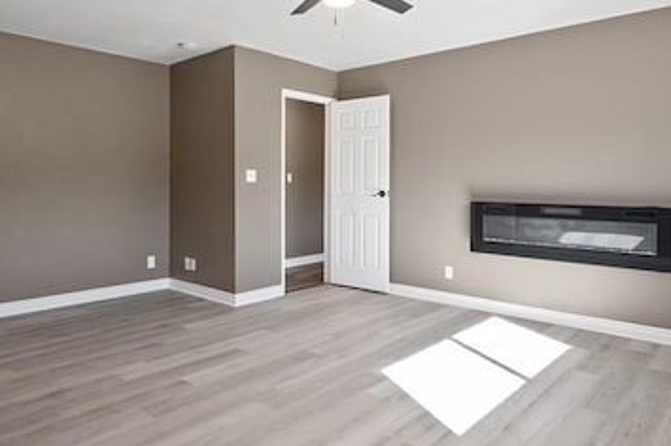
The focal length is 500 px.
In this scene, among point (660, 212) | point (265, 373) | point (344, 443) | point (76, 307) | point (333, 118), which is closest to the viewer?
point (344, 443)

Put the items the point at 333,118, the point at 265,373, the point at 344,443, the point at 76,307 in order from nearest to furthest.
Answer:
the point at 344,443 → the point at 265,373 → the point at 76,307 → the point at 333,118

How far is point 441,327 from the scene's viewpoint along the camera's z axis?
4262 millimetres

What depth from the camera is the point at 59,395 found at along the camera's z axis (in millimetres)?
2862

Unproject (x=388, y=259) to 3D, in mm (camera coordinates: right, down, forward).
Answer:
(553, 374, 5465)

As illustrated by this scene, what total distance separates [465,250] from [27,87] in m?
4.47

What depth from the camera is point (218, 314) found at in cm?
461

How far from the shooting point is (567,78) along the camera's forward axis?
429cm

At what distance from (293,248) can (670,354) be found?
464 cm

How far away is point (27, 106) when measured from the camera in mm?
4506

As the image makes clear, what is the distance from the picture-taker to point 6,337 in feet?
12.8

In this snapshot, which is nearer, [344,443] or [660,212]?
[344,443]

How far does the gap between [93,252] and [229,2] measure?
2979 mm

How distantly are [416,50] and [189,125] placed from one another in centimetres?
254

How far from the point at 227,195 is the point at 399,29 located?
89.0 inches

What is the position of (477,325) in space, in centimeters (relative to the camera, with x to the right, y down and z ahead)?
(118, 84, 433)

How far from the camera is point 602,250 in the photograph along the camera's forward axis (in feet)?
13.7

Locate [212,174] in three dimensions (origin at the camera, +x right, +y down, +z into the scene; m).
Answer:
(-1.29, -0.52, 5.10)

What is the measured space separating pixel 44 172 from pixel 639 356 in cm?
523

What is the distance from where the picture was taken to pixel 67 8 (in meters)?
3.73

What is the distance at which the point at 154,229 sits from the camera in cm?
555

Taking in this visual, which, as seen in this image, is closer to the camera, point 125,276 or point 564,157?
point 564,157

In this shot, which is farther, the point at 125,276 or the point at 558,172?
the point at 125,276
